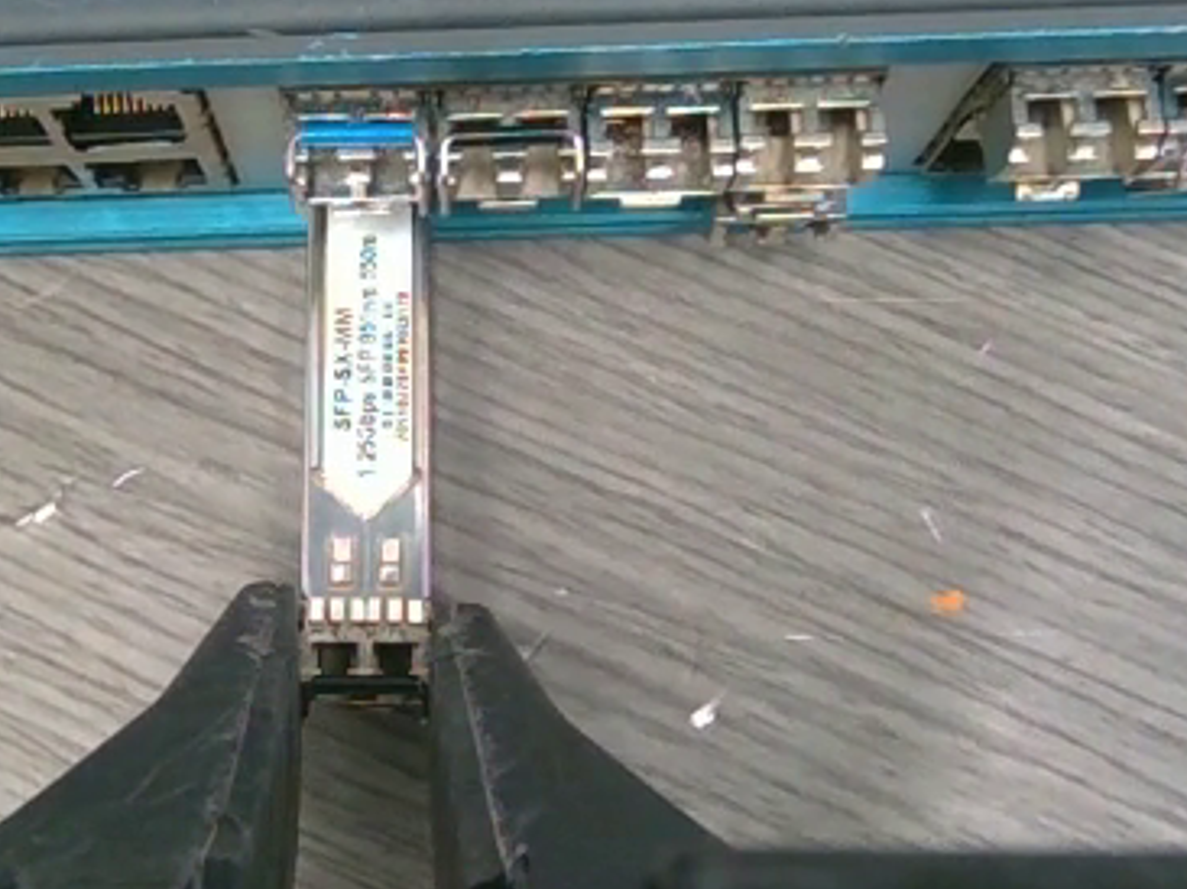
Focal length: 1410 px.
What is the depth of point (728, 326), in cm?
16.1
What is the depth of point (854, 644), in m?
0.153
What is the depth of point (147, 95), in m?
0.134
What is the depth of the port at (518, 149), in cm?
12.8
